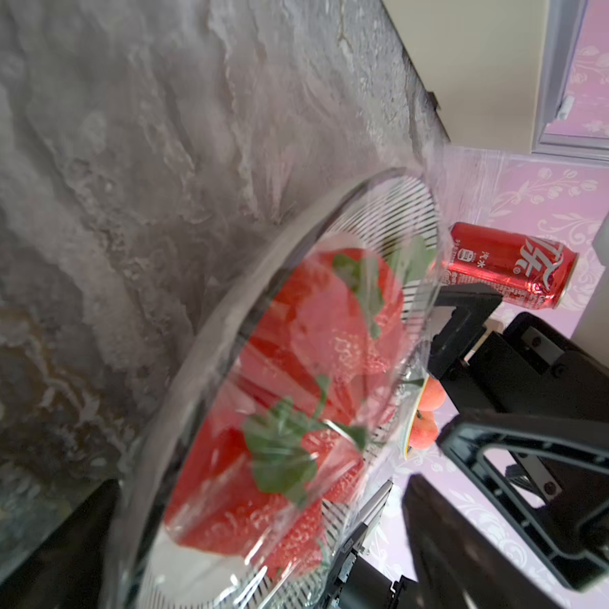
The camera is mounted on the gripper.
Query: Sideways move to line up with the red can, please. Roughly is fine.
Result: Right by 247 millimetres.
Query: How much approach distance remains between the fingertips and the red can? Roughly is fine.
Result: 242 millimetres.
